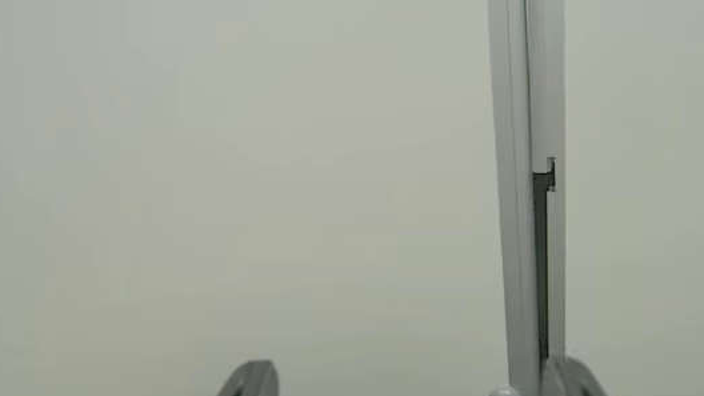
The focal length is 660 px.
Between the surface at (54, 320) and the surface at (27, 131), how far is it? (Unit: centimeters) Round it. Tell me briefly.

Somewhere around 26 cm.

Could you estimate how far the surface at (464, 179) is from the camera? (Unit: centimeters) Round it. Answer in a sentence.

The surface at (464, 179) sits about 69 cm away.

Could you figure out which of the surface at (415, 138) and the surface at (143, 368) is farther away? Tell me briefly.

The surface at (143, 368), by depth.

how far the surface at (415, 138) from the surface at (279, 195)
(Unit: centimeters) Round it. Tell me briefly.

Straight line: 17 cm.

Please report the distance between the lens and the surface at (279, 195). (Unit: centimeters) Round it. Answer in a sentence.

It's about 77 cm away.

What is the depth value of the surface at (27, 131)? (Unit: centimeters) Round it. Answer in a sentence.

That's 88 cm.

